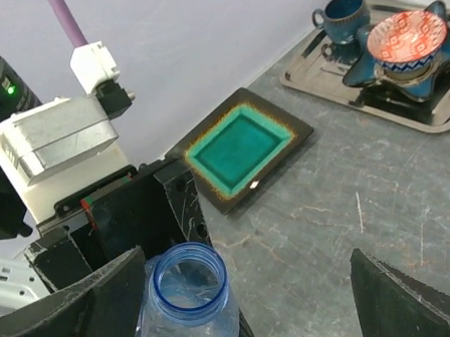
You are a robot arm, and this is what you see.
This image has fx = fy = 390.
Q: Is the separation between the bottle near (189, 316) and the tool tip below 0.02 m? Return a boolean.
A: False
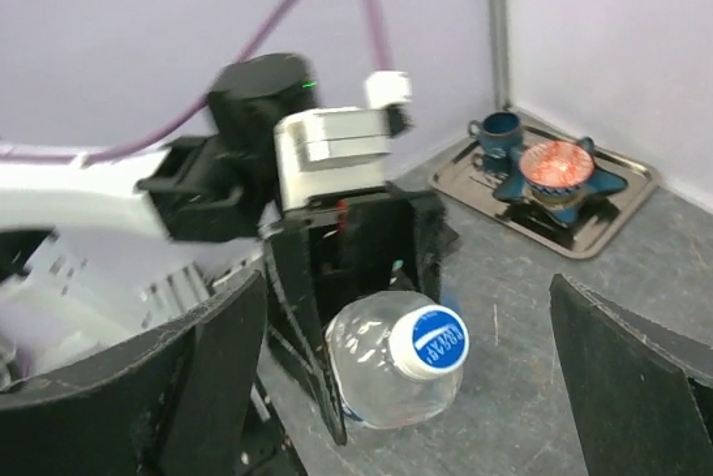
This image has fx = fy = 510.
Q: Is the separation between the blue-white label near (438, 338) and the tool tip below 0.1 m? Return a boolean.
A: True
